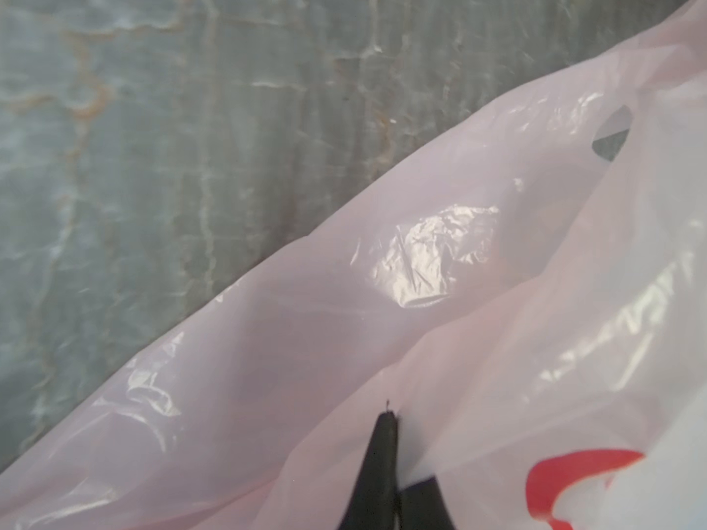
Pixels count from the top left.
less depth (the spot at [90, 87] vs the spot at [332, 73])	spot at [90, 87]
the spot at [227, 29] z-depth (centimetres)	13.3
distance camera to the spot at [337, 333] (centimetres)	17.0
